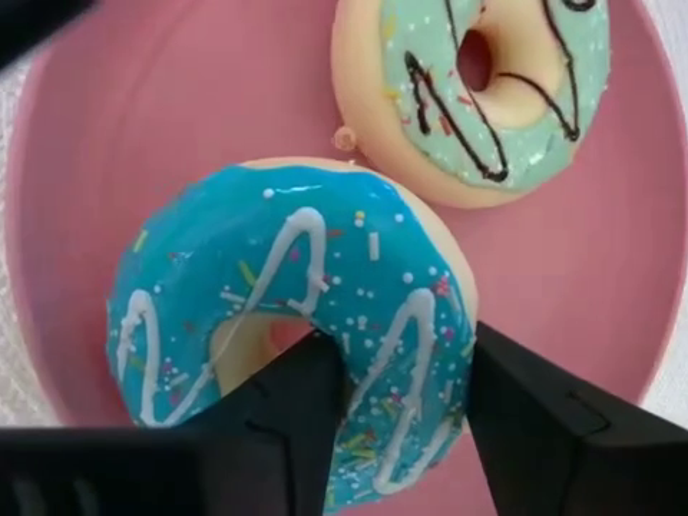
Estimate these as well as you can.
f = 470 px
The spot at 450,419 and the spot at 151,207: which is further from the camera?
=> The spot at 151,207
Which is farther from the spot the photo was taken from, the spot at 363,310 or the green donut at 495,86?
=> The green donut at 495,86
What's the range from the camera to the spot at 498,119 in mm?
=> About 121 mm
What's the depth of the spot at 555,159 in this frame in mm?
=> About 128 mm
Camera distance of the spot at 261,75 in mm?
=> About 121 mm
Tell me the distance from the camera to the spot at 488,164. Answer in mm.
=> About 120 mm
